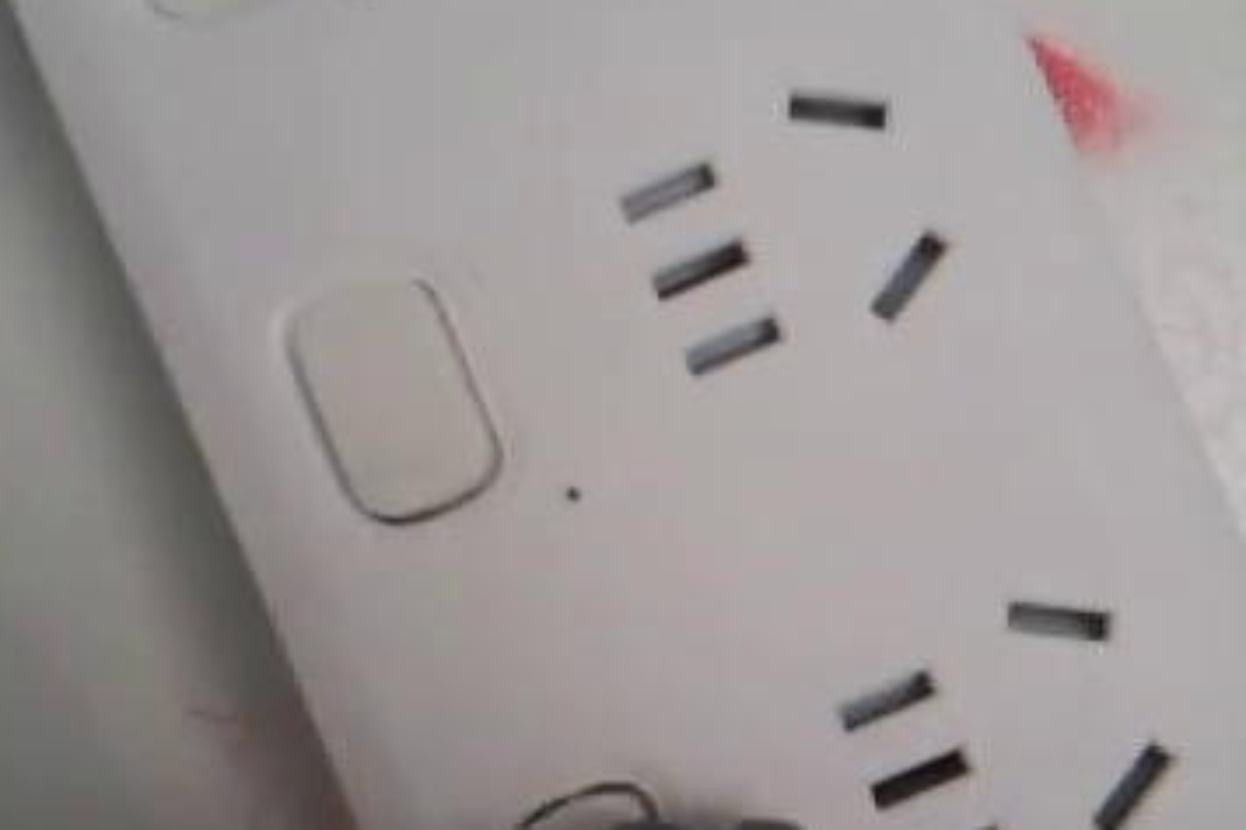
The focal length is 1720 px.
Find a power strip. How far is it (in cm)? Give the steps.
Pixel: (691, 418)
Endpoints: (354, 805), (1194, 437)
Size in pixels = √((1194 − 354)² + (805 − 437)²) = 917 px
Actual size ≈ 7.0 cm
Depth = focal length × actual size ÷ size in pixels = 1720 × 7.0 ÷ 917 = 13.1 cm
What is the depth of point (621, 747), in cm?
13.1
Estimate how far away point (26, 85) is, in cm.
16.1
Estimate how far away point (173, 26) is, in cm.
13.3
